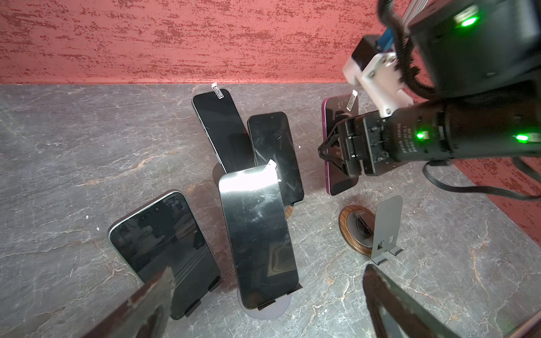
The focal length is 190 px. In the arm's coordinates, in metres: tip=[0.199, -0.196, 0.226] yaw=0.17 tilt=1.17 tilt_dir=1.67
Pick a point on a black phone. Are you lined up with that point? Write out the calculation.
Black phone: at (257, 234)
Where the gripper would land if lowered vertically: (238, 317)
Error right in the picture ~ 0.008 m
Error up in the picture ~ 0.067 m
Picture right, in the arm's axes = (cos(yaw), sin(yaw)) = (cos(0.17), sin(0.17)) = (0.986, 0.169)
Picture up, in the arm's axes = (-sin(yaw), cos(yaw)) = (-0.169, 0.986)
Move = error right * picture right + error up * picture up = 0.008 * (0.986, 0.169) + 0.067 * (-0.169, 0.986) = (-0.003, 0.067) m
Goal = tip + move = (0.199, -0.196) + (-0.003, 0.067) = (0.196, -0.129) m
Distance to move = sqrt((-0.003)**2 + 0.067**2) = 0.067 m
Lined up (within 0.02 m)? 0.067 >= 0.02, so no
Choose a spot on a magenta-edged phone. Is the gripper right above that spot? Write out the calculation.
Magenta-edged phone: at (333, 111)
Where the gripper would land if lowered vertically: (238, 317)
Error right in the picture ~ 0.108 m
Error up in the picture ~ 0.220 m
Picture right, in the arm's axes = (cos(yaw), sin(yaw)) = (cos(0.17), sin(0.17)) = (0.986, 0.169)
Picture up, in the arm's axes = (-sin(yaw), cos(yaw)) = (-0.169, 0.986)
Move = error right * picture right + error up * picture up = 0.108 * (0.986, 0.169) + 0.220 * (-0.169, 0.986) = (0.069, 0.235) m
Goal = tip + move = (0.199, -0.196) + (0.069, 0.235) = (0.268, 0.039) m
Distance to move = sqrt(0.069**2 + 0.235**2) = 0.245 m
Lined up (within 0.02 m)? 0.245 >= 0.02, so no
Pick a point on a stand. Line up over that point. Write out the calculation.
Stand: at (386, 225)
Where the gripper would land if lowered vertically: (238, 317)
Error right in the picture ~ 0.233 m
Error up in the picture ~ 0.114 m
Picture right, in the arm's axes = (cos(yaw), sin(yaw)) = (cos(0.17), sin(0.17)) = (0.986, 0.169)
Picture up, in the arm's axes = (-sin(yaw), cos(yaw)) = (-0.169, 0.986)
Move = error right * picture right + error up * picture up = 0.233 * (0.986, 0.169) + 0.114 * (-0.169, 0.986) = (0.210, 0.152) m
Goal = tip + move = (0.199, -0.196) + (0.210, 0.152) = (0.409, -0.044) m
Distance to move = sqrt(0.210**2 + 0.152**2) = 0.259 m
Lined up before the move (within 0.02 m)? 0.259 >= 0.02, so no
